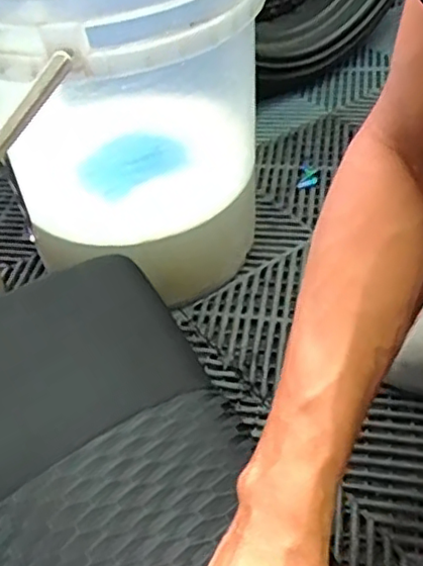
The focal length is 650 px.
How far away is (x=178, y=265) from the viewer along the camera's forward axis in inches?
27.22

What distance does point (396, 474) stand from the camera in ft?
1.877

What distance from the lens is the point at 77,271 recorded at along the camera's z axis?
21.87 inches

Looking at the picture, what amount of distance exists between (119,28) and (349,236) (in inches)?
9.42

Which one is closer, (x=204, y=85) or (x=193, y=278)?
(x=204, y=85)

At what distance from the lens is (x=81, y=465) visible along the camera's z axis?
45.7cm

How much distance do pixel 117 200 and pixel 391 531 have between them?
0.410 meters

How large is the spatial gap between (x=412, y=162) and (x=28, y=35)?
0.294 m

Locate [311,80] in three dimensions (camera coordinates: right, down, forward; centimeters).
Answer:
(16.7, -33.8, 107.8)

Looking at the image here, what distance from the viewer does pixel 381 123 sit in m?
0.393

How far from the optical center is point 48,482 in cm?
45.0

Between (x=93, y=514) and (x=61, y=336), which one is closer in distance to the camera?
(x=93, y=514)

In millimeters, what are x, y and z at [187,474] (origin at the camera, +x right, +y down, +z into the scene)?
(-17, 133, 455)

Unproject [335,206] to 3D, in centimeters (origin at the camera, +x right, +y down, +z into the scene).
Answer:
(7.7, -4.8, 40.6)

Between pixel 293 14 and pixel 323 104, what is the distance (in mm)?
149

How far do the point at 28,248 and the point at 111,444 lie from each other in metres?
0.438

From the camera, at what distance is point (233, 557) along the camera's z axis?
1.159 feet

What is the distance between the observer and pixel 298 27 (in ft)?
3.345

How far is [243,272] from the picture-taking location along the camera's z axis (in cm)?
76.2

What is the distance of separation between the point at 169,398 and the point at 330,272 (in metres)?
0.171

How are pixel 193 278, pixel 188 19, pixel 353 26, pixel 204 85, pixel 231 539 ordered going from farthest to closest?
pixel 353 26, pixel 193 278, pixel 204 85, pixel 188 19, pixel 231 539

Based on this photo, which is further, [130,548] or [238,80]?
[238,80]

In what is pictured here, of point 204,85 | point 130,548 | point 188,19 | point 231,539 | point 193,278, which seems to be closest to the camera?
point 231,539
